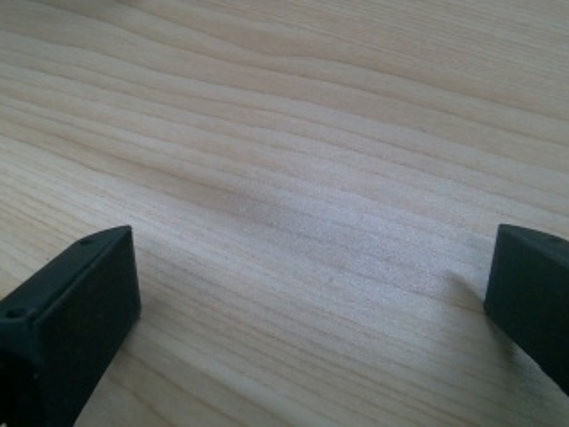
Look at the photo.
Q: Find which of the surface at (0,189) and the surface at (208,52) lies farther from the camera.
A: the surface at (208,52)
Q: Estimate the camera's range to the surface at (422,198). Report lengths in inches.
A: 4.5 in
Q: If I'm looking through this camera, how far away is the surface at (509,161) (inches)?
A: 4.7 in
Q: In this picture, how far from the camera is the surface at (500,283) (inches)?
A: 3.2 in
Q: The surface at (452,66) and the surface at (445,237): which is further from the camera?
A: the surface at (452,66)
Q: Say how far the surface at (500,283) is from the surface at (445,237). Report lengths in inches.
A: 1.1 in
